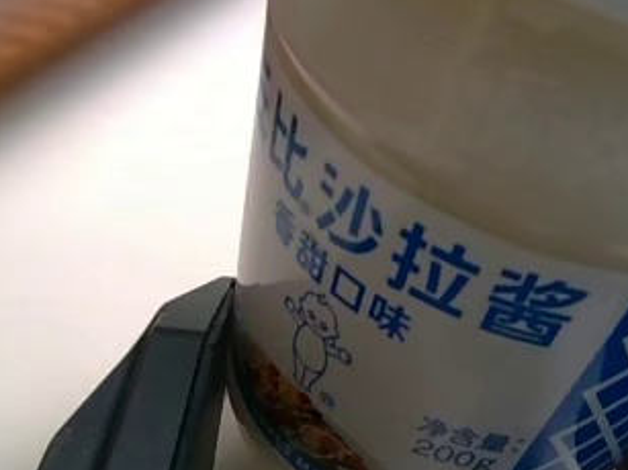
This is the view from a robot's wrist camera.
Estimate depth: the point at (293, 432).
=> 8.6 cm
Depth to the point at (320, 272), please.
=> 7.2 cm
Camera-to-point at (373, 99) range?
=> 6.1 cm
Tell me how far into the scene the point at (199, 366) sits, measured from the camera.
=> 8.4 cm
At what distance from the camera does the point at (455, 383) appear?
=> 7.0 cm
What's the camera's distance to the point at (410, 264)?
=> 6.5 cm
